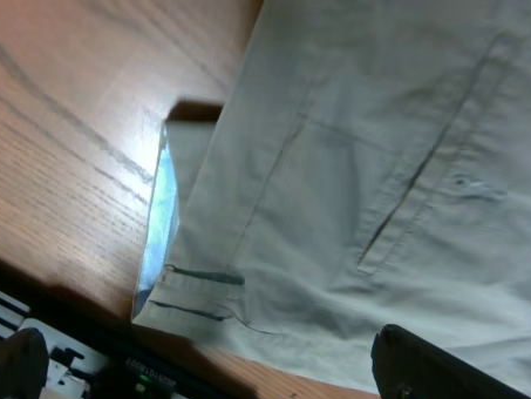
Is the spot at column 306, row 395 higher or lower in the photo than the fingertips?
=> Lower
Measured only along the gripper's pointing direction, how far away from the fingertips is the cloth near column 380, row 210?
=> 129 mm
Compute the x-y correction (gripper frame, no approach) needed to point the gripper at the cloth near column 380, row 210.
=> Right: 100 mm, down: 24 mm
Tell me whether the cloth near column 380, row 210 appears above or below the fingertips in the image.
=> Above
